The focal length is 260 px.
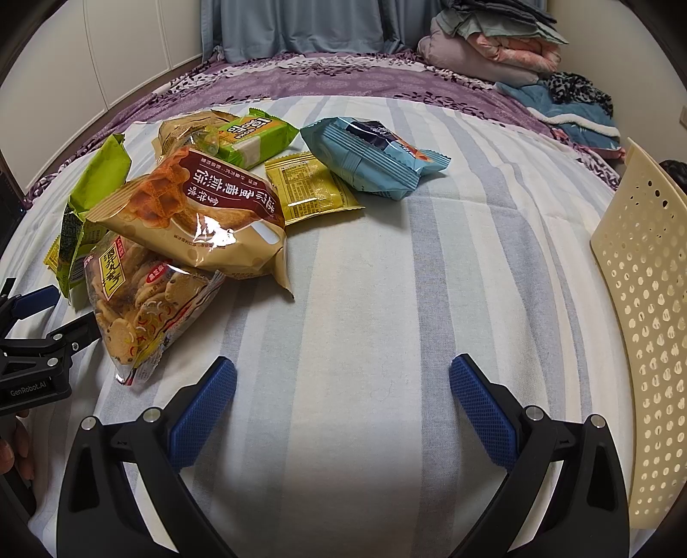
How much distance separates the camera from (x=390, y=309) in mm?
125

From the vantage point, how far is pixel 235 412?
96 millimetres

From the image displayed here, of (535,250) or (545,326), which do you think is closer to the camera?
(545,326)

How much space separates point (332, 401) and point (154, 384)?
0.089 meters

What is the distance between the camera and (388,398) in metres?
0.101

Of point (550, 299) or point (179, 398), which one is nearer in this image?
point (179, 398)

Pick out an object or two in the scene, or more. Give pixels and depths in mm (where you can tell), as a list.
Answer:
- blue pack [369, 159]: 138 mm
- cream perforated basket [644, 326]
- striped sheet [365, 300]: 128 mm
- yellow packet [311, 189]: 162 mm

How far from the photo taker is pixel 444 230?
0.505ft

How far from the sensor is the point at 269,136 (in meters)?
0.191

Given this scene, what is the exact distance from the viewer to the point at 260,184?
13.2 cm

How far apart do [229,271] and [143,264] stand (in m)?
0.043

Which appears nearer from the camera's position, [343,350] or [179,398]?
[179,398]

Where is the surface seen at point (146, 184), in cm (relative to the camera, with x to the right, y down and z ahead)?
(-9.1, -4.6, 9.1)

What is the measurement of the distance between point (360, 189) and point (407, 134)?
0.466 ft

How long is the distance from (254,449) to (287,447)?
0.047 ft

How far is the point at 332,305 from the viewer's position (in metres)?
0.126

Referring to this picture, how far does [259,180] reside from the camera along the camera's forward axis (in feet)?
0.438

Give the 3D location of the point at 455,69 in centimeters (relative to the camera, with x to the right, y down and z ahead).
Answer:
(50.1, -95.0, 80.4)
